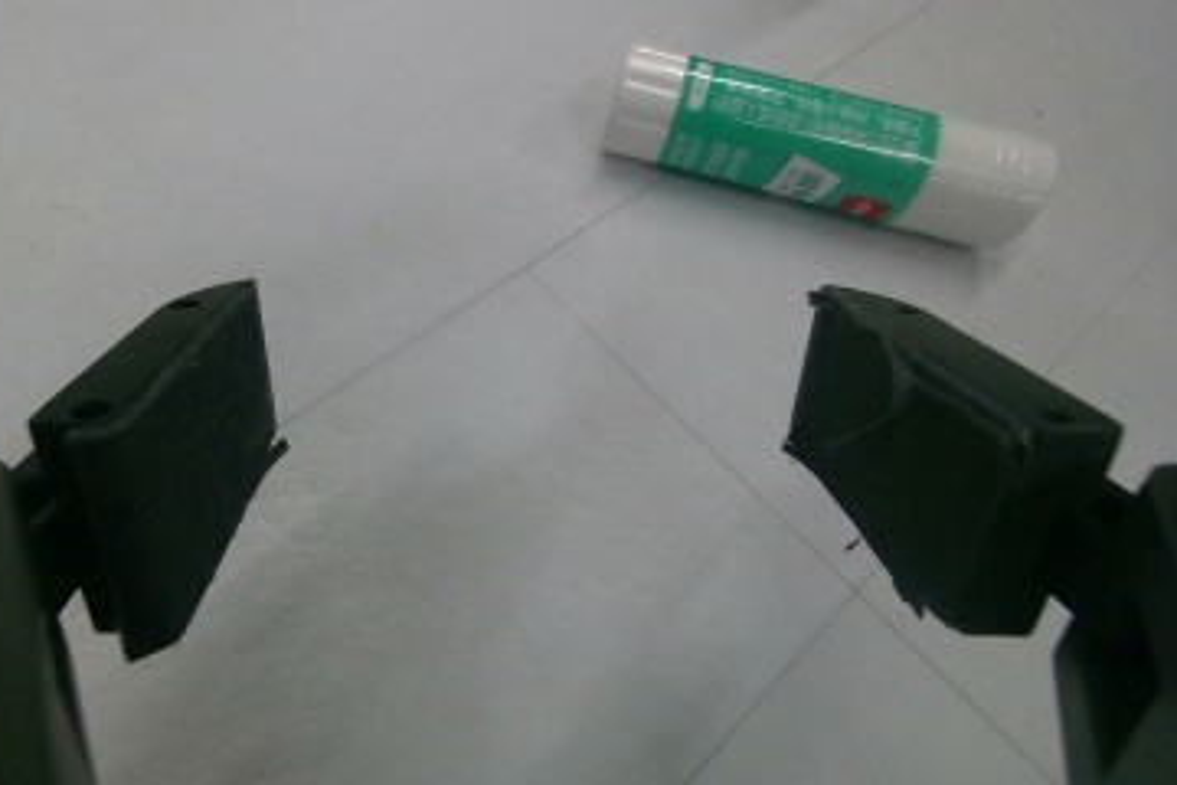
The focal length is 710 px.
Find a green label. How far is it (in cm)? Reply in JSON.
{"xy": [832, 148], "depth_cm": 15.5}
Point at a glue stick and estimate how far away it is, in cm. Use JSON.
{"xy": [946, 178], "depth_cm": 15.2}
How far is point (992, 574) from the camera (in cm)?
7.0
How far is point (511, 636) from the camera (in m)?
0.12
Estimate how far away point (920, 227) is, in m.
0.16
